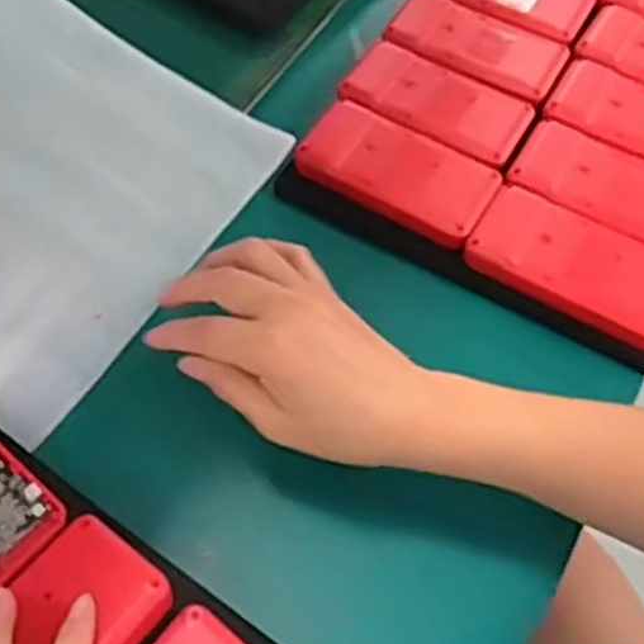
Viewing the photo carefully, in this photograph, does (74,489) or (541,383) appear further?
(541,383)

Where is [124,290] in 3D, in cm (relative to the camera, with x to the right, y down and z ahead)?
(-11.2, -1.8, 50.6)

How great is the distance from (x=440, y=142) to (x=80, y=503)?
0.310 metres

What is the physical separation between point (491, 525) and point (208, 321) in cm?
17.7

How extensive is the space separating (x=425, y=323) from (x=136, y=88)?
233 millimetres

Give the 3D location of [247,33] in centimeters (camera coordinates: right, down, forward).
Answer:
(-5.1, -19.8, 60.9)

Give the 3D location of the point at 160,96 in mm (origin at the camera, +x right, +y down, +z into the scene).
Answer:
(-102, -142, 557)

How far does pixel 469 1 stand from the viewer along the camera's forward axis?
0.644m

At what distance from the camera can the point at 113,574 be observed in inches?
16.33

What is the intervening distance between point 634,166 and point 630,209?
33 mm

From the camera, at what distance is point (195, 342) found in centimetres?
44.8

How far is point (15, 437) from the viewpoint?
1.532 ft

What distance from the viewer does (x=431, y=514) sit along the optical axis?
0.475 metres

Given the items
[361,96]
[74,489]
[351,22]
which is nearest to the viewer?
[74,489]

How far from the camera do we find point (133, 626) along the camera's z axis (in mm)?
404

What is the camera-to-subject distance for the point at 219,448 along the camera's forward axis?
1.569ft

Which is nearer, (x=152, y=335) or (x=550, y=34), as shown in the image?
(x=152, y=335)

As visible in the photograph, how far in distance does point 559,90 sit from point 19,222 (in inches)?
14.08

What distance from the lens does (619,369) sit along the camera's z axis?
532 mm

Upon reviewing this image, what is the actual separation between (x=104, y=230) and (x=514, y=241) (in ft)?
0.790

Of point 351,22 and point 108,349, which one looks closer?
point 108,349

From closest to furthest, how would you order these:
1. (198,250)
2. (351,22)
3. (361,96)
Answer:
(198,250)
(361,96)
(351,22)

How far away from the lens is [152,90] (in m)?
0.558
